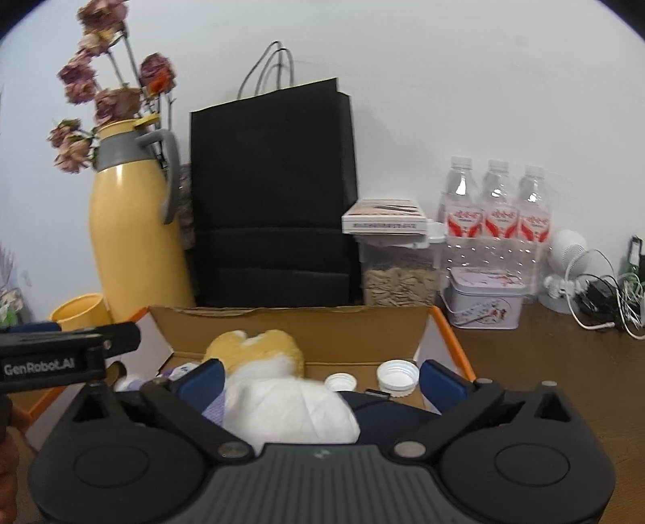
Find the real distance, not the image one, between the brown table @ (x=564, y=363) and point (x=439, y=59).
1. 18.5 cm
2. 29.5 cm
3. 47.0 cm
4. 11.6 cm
3
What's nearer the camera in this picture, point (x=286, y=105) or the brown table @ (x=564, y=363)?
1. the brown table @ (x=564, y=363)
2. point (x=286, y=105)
1
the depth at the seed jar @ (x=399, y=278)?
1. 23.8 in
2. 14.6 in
2
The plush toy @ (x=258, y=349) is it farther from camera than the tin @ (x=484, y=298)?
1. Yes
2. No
2
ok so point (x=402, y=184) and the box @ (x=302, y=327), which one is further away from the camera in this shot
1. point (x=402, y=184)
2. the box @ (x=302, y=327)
1
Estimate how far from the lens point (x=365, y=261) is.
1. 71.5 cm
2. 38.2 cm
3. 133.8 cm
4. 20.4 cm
2
